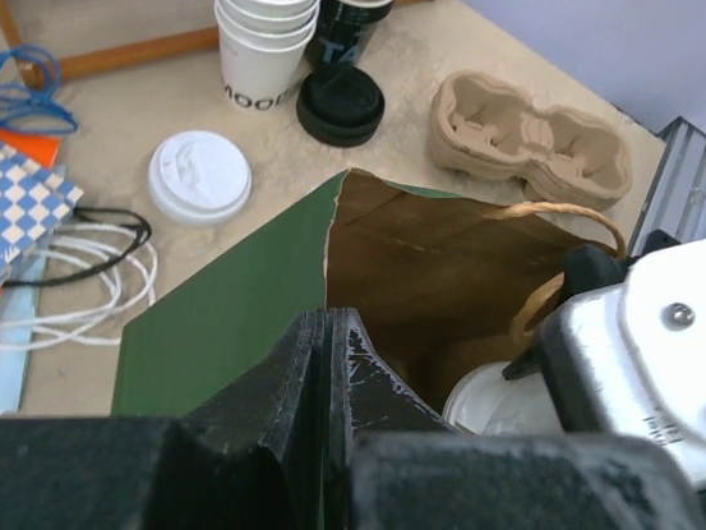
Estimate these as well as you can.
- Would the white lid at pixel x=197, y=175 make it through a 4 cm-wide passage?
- no
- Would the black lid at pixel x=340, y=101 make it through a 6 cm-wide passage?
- no
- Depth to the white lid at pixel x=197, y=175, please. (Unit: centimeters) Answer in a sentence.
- Looking through the camera, the white lid at pixel x=197, y=175 is about 48.0 cm away.
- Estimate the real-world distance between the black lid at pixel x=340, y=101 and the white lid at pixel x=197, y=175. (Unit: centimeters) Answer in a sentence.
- The white lid at pixel x=197, y=175 lies at a distance from the black lid at pixel x=340, y=101 of about 16.1 cm.
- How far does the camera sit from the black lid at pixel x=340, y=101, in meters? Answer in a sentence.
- The estimated depth of the black lid at pixel x=340, y=101 from the camera is 0.547 m.
